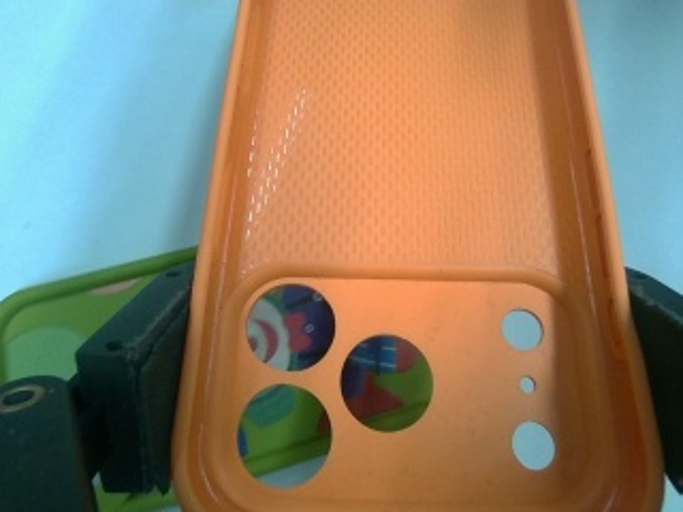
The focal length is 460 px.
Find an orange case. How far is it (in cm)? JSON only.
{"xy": [410, 190], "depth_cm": 8.9}
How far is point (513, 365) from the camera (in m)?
0.08
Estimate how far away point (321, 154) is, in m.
0.09
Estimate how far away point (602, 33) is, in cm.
21.4
